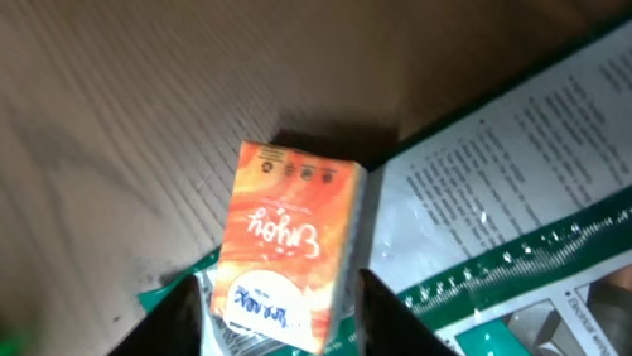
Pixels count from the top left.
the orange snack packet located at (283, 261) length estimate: 0.073 metres
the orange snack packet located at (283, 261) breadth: 0.051 metres
